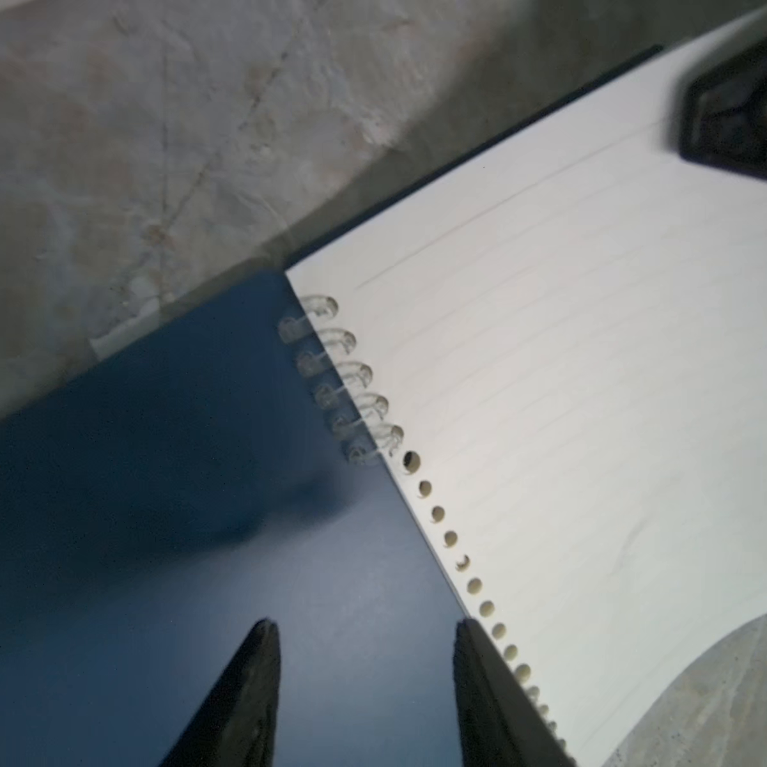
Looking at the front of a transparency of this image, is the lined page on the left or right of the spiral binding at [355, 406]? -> right
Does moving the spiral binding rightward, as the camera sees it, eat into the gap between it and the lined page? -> yes
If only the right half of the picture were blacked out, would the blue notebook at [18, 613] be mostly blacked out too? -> no
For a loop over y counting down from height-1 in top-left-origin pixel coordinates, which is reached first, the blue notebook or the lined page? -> the blue notebook
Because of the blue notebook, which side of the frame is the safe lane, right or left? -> right
